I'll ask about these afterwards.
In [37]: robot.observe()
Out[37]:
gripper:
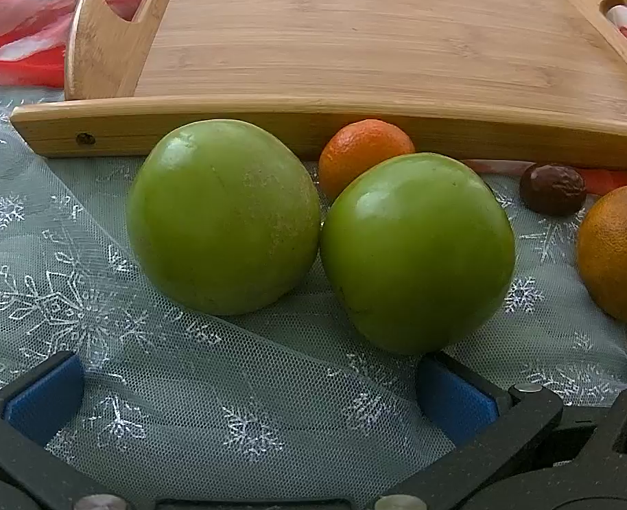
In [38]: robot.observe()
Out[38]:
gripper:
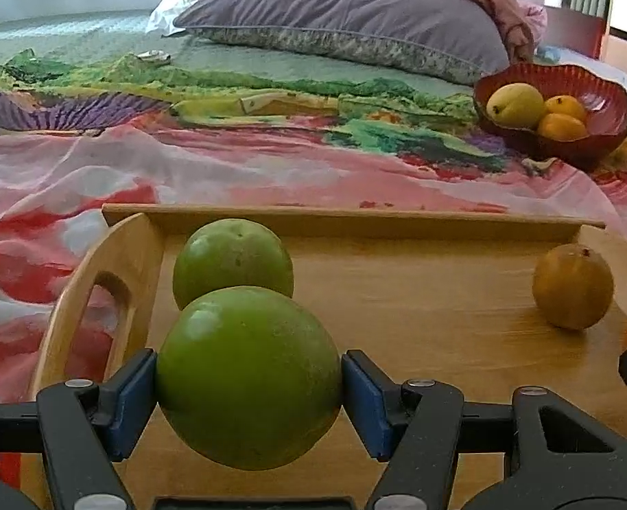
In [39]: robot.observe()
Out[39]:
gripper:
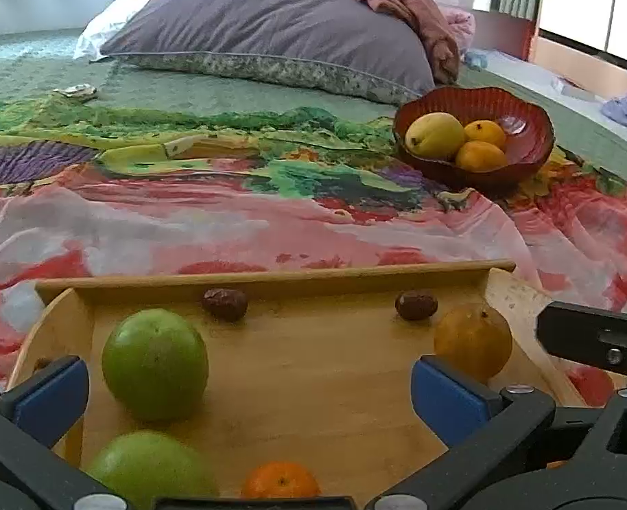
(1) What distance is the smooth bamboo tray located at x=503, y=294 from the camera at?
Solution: Maybe 38.8cm.
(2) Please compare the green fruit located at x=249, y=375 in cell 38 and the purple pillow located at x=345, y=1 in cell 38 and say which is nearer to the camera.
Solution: The green fruit is in front.
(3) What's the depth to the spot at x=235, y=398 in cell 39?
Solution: The camera is 28.3cm from the spot at x=235, y=398 in cell 39.
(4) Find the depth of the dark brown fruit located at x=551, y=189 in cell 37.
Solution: Close to 18.4cm.
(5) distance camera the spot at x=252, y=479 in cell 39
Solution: 21.4cm.
